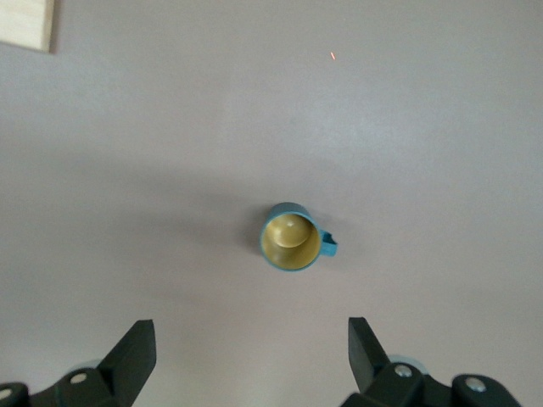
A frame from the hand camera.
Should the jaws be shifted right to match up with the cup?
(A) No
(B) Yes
B
